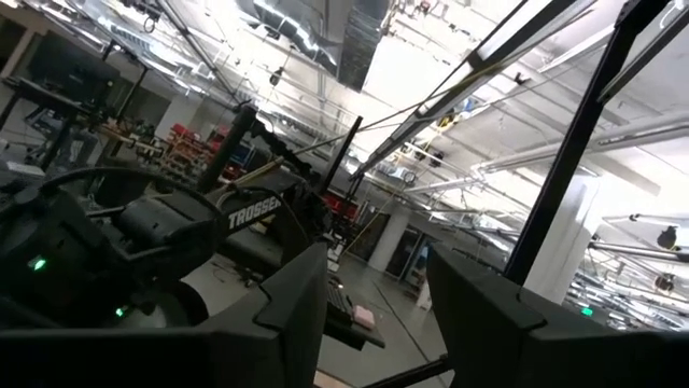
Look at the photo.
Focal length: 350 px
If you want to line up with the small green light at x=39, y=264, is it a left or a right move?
Left, judging by the image.
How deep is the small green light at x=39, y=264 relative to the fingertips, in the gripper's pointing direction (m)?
0.088 m ahead.
